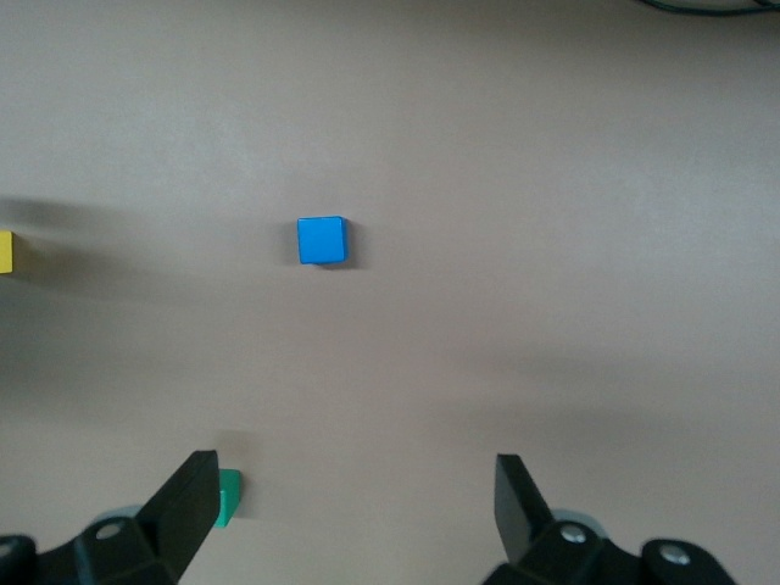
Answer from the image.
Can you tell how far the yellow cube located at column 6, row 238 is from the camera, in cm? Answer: 55.2 cm
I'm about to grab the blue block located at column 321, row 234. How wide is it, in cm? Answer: 5.1 cm
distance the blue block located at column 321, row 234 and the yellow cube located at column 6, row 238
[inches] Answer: 15.0 in
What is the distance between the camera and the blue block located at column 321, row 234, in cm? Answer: 50.8 cm
